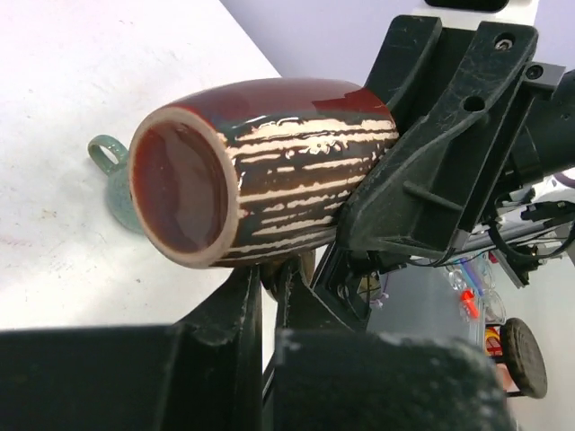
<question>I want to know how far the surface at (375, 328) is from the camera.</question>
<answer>That's 70.0 cm.</answer>
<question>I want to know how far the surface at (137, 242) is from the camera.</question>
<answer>That's 45.7 cm.</answer>
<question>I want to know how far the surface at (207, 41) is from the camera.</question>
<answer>That's 68.2 cm.</answer>
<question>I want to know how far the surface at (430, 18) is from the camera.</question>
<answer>That's 15.4 cm.</answer>
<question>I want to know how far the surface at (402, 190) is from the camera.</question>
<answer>That's 13.3 cm.</answer>
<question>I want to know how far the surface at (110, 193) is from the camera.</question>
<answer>That's 44.4 cm.</answer>
